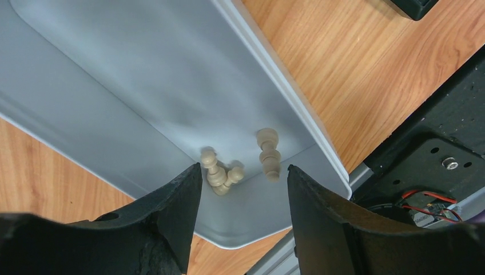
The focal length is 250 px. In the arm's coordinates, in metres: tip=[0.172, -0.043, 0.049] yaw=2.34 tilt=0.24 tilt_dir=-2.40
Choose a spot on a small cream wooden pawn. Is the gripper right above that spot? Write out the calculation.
Small cream wooden pawn: pixel (266, 137)
Going straight down, the gripper lands at: (244, 128)
Offset right in the image ≈ 0.016 m
Offset up in the image ≈ -0.002 m
Image right, in the arm's axes = (cos(yaw), sin(yaw)) = (cos(2.34), sin(2.34)) = (-0.696, 0.718)
Image up, in the arm's axes = (-sin(yaw), cos(yaw)) = (-0.718, -0.696)
Move = offset right * image right + offset up * image up = 0.016 * (-0.696, 0.718) + (-0.002) * (-0.718, -0.696) = (-0.010, 0.013) m
Goal = tip + move = (0.172, -0.043) + (-0.010, 0.013) = (0.162, -0.030) m
Length of the move = sqrt((-0.010)^2 + 0.013^2) = 0.016 m
Lined up (within 0.02 m)? 0.016 < 0.02, so yes
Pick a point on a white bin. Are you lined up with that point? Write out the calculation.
White bin: pixel (143, 81)
Going straight down, the gripper lands at: (244, 128)
Offset right in the image ≈ -0.064 m
Offset up in the image ≈ 0.037 m
Image right, in the arm's axes = (cos(yaw), sin(yaw)) = (cos(2.34), sin(2.34)) = (-0.696, 0.718)
Image up, in the arm's axes = (-sin(yaw), cos(yaw)) = (-0.718, -0.696)
Move = offset right * image right + offset up * image up = -0.064 * (-0.696, 0.718) + 0.037 * (-0.718, -0.696) = (0.018, -0.072) m
Goal = tip + move = (0.172, -0.043) + (0.018, -0.072) = (0.190, -0.115) m
Length of the move = sqrt(0.018^2 + (-0.072)^2) = 0.074 m
Lined up (within 0.02 m)? 0.074 >= 0.02, so no
